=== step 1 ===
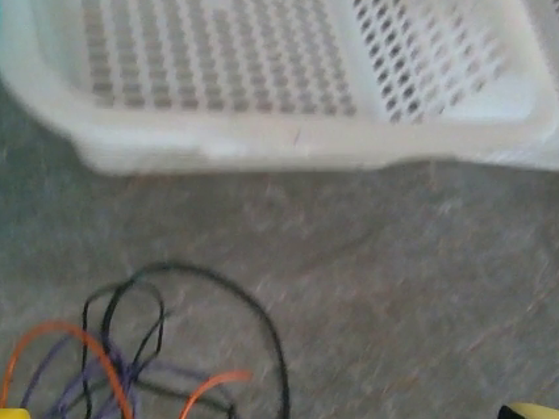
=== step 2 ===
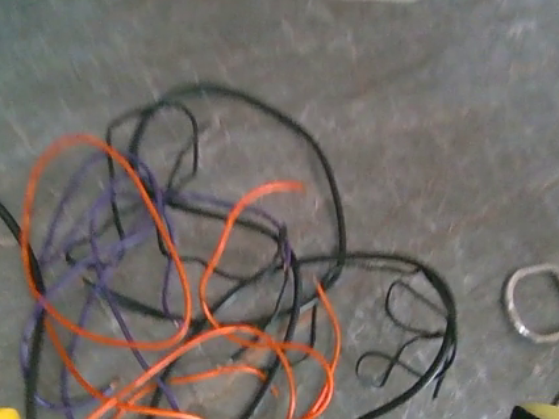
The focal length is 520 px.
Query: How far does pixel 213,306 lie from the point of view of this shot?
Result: 8.1 inches
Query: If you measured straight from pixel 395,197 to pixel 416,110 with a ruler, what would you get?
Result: 2.0 inches
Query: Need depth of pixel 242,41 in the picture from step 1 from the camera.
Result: 13.2 inches
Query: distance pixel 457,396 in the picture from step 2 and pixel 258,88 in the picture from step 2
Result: 6.7 inches
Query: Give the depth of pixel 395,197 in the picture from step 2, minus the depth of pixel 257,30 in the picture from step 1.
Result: -3.4 inches
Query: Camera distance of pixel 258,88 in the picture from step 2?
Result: 9.6 inches
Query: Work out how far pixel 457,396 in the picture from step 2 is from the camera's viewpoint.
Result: 9.5 inches
